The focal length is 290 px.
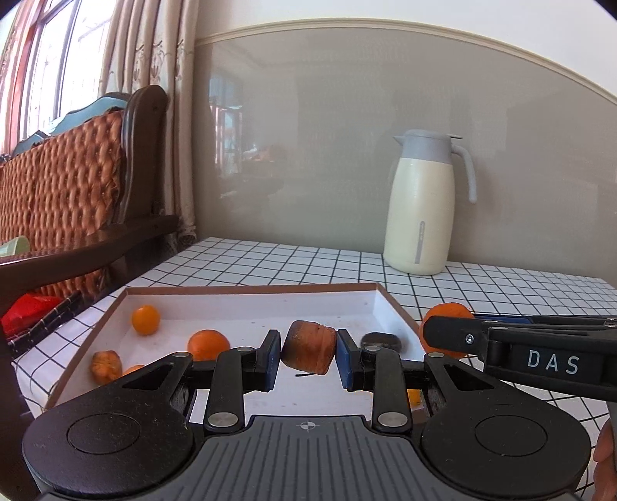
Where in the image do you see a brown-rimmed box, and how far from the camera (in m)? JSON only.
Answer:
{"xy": [246, 291], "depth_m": 0.342}

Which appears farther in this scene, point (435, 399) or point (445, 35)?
point (445, 35)

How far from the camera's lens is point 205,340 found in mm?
243

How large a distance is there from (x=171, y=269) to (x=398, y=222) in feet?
1.42

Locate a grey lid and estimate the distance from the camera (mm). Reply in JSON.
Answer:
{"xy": [427, 148], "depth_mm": 466}

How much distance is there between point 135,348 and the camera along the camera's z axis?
27.0 cm

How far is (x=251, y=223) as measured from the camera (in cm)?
71.4

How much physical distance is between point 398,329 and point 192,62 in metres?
0.76

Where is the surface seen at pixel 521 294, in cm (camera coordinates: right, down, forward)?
(41.0, 7.8, 44.2)

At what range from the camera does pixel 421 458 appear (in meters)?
0.04

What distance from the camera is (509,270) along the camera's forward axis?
1.825 ft

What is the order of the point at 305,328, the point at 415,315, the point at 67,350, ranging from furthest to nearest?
the point at 415,315 > the point at 67,350 > the point at 305,328

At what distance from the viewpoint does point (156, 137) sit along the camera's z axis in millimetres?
603

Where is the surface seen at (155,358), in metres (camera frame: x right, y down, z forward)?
(-0.163, 0.112, 0.260)

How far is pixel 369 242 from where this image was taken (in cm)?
66.4

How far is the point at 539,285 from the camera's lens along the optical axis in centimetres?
48.3

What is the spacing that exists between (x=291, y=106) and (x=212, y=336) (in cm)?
55.8

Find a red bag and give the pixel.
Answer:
(26,308)

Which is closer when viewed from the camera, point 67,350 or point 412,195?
point 67,350

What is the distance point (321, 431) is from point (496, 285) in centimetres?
56.3
